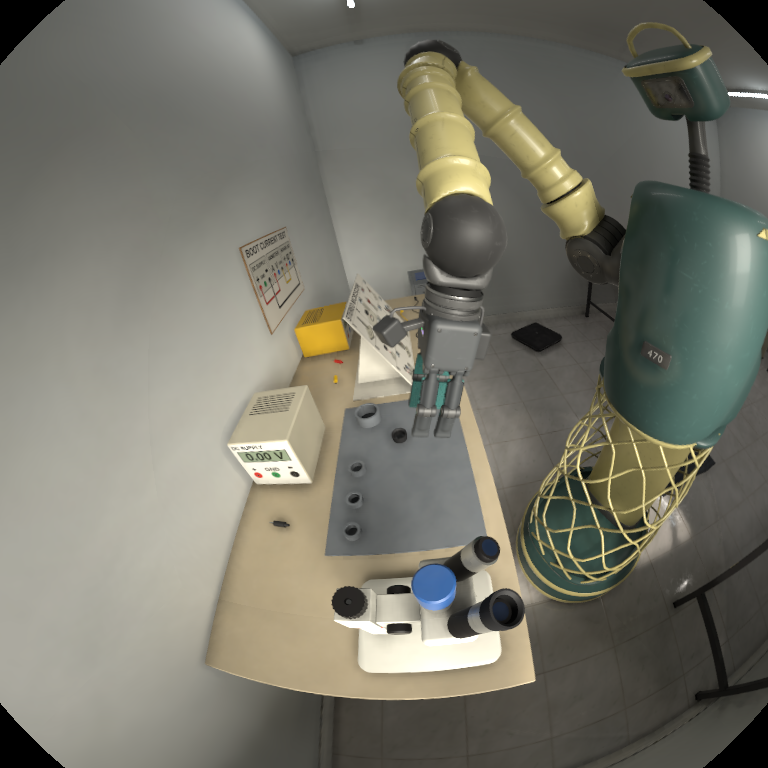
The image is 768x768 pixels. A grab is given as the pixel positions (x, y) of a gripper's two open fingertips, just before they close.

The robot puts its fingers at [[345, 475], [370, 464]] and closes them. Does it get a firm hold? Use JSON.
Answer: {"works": true}

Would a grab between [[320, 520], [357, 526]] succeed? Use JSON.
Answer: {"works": false, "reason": "finger_hits_object"}

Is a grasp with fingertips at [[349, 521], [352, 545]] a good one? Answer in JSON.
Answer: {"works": true}

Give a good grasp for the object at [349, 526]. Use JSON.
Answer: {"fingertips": [[339, 540], [366, 524]]}

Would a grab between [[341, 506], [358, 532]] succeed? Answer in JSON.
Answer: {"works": false, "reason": "misses"}

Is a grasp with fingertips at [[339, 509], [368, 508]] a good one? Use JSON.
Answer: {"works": false, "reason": "slips"}

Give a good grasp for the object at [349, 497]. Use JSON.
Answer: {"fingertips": [[342, 508], [367, 495]]}

